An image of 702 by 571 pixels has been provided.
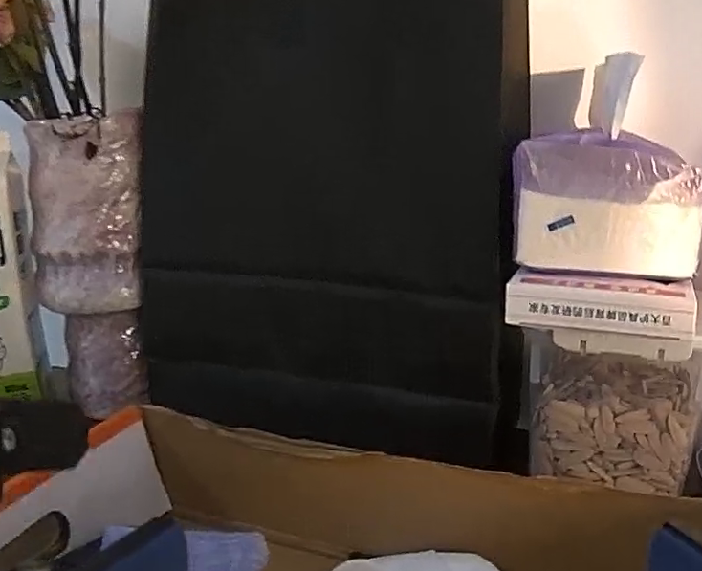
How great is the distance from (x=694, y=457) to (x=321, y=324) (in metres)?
0.247

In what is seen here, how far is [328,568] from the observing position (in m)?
0.359

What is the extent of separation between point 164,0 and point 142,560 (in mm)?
431

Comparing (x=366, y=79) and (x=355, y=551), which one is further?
(x=366, y=79)

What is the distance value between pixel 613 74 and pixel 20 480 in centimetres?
36.4

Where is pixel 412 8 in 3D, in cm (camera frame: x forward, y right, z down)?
(38.1, 3.2, -15.7)

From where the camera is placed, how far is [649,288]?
33.6 cm

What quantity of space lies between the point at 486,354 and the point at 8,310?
360 mm

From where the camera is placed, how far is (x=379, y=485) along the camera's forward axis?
1.128 feet

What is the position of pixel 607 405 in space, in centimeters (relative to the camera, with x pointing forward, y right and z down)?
(38.4, 14.6, 6.7)

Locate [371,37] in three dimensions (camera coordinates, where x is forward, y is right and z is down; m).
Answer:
(0.397, 0.010, -0.144)

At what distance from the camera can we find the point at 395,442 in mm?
446

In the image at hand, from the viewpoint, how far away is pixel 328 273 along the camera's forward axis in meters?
0.440

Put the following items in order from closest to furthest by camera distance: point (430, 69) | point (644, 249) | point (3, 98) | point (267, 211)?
point (644, 249)
point (430, 69)
point (267, 211)
point (3, 98)

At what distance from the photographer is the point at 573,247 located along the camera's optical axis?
35.5cm

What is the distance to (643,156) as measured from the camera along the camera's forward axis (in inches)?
13.21

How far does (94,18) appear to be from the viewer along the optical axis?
497mm

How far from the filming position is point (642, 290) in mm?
336

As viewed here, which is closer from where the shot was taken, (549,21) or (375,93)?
(375,93)

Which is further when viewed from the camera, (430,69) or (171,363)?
(171,363)

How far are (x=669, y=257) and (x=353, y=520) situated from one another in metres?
0.214

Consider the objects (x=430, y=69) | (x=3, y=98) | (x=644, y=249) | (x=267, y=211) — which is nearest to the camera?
(x=644, y=249)

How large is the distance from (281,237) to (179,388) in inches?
5.70
